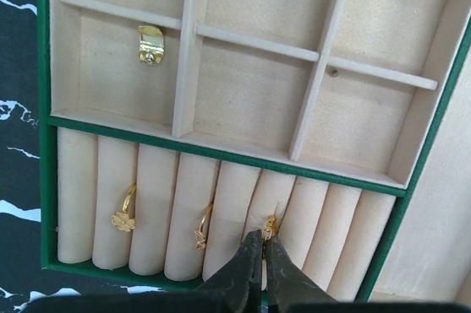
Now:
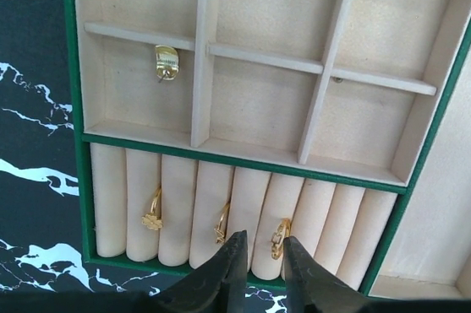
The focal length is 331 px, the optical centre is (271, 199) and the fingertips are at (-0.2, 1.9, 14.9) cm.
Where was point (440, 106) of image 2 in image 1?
[442, 103]
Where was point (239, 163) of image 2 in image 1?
[225, 156]
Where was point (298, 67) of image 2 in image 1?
[292, 52]
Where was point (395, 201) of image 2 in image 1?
[393, 205]
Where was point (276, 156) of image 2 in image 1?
[266, 152]
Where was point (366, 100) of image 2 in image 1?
[362, 98]
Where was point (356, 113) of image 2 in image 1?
[352, 111]
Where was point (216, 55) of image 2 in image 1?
[205, 36]
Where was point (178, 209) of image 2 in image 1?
[155, 208]
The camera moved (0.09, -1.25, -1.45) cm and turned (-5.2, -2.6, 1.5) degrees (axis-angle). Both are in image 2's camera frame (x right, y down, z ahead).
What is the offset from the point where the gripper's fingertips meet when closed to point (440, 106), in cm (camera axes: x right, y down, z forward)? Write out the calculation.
Same point in image 1: (442, 103)
Lens distortion: small
Corrected for the turn = (442, 103) rotated by (5.2, 2.6, -1.5) degrees = (464, 62)
Disparity in y = 62 - 106 = -44 px
Pixels from centre = 62 - 199 = -137 px
Depth = (focal length × move down - pixels from centre × move ahead) / disparity = (331 × (-1.25) - (-137) × (-1.45)) / (-44) = (-413.75 - 198.65) / (-44) = -612.4 / (-44) = 13.9 cm
Right of the camera = (x - centre x) × depth / focal length = (440 - 271) × 13.9 / 331 = 7.1 cm
Down from the camera = (y - centre y) × depth / focal length = (106 - 199) × 13.9 / 331 = -3.9 cm
Offset = (right, down, depth) - fingertips = (7.1, -3.9, 13.9) - (-0.2, 1.9, 14.9) = (7.3, -5.8, -1.0) cm
Is that point where the fingertips would close? no
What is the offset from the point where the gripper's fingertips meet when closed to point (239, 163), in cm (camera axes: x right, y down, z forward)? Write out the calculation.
Same point in image 1: (225, 156)
Lens distortion: small
Corrected for the turn = (225, 156) rotated by (5.2, 2.6, -1.5) degrees = (238, 126)
Disparity in y = 126 - 163 = -37 px
Pixels from centre = 126 - 199 = -73 px
Depth = (focal length × move down - pixels from centre × move ahead) / disparity = (331 × (-1.25) - (-73) × (-1.45)) / (-37) = (-413.75 - 105.85) / (-37) = -519.6 / (-37) = 14.0 cm
Right of the camera = (x - centre x) × depth / focal length = (239 - 271) × 14.0 / 331 = -1.4 cm
Down from the camera = (y - centre y) × depth / focal length = (163 - 199) × 14.0 / 331 = -1.5 cm
Offset = (right, down, depth) - fingertips = (-1.4, -1.5, 14.0) - (-0.2, 1.9, 14.9) = (-1.2, -3.4, -0.9) cm
Is that point where the fingertips would close? no
